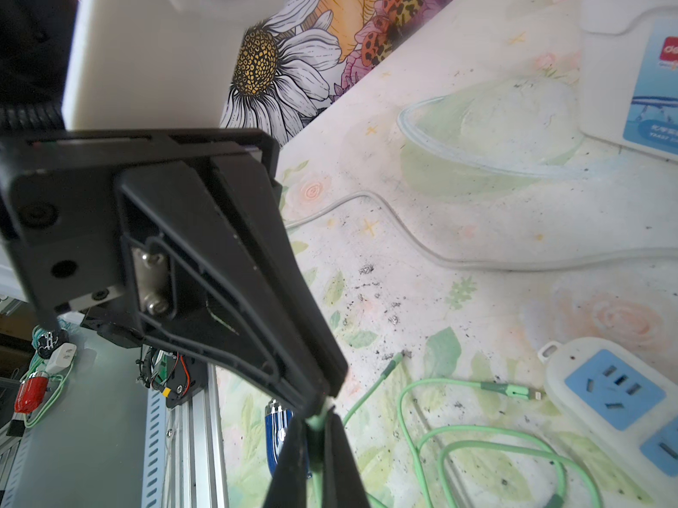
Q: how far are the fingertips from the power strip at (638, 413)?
approx 8.2 in
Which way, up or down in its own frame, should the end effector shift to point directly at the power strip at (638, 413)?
down
